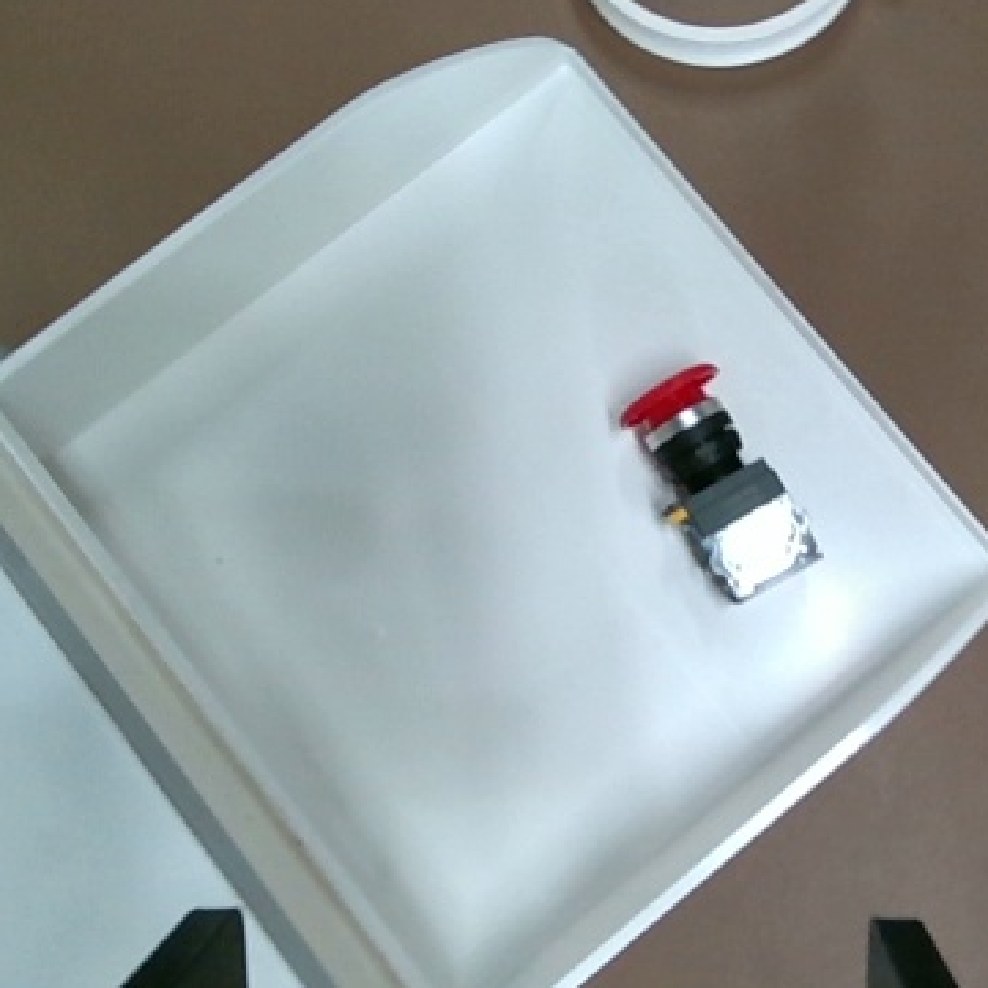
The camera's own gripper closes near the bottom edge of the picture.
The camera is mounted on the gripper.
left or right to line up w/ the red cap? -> In the photo, the red cap is found to the right of the gripper.
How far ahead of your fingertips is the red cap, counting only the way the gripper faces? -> Projected onto the approach axis, the distance from the fingertips to the red cap comes to 214mm.
